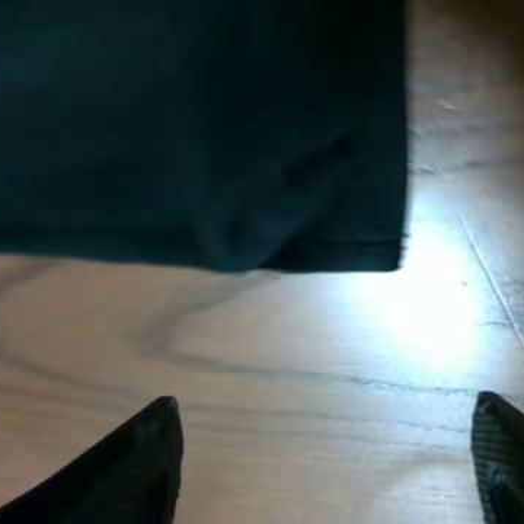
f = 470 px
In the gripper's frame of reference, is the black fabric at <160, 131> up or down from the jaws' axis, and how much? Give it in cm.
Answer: 4.8 up
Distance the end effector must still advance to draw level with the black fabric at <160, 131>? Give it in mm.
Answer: 69
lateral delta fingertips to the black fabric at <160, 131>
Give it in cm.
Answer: 4.8 left
